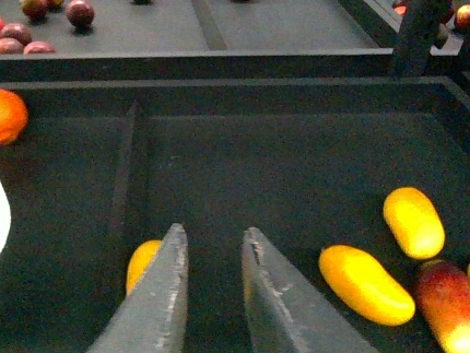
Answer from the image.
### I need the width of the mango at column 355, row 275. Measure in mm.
61 millimetres.

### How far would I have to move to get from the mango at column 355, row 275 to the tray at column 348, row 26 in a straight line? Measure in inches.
36.2 inches.

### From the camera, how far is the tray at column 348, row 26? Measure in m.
1.237 metres.

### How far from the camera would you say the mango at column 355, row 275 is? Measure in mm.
511 millimetres.

